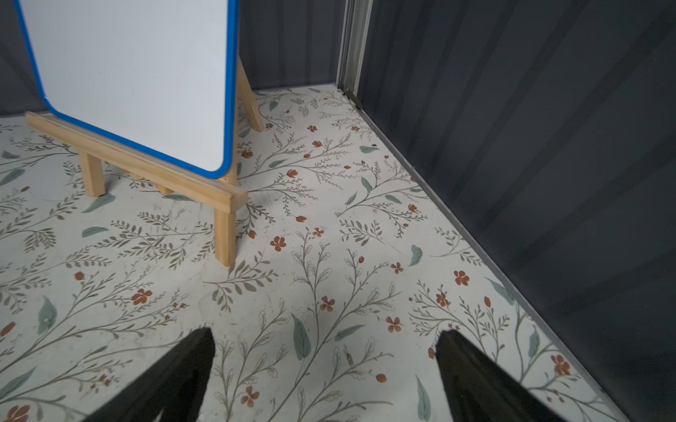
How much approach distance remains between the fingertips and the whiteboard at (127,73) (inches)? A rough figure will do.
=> 6 inches
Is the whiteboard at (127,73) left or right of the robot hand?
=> Left
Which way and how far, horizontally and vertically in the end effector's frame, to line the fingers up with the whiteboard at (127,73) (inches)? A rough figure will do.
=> Left 6 inches; up 4 inches
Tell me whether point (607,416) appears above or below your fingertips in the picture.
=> Below
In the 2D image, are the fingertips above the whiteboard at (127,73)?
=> No
